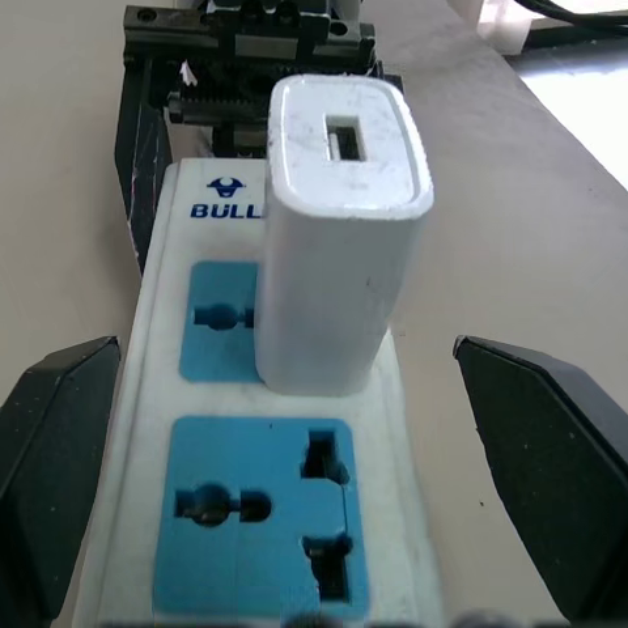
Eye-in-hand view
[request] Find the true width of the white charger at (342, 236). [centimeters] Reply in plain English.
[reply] The real-world width of the white charger at (342, 236) is close to 2.2 centimeters.
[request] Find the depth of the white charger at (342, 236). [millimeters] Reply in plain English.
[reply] From the viewpoint of this photo, the white charger at (342, 236) is 76 millimeters away.
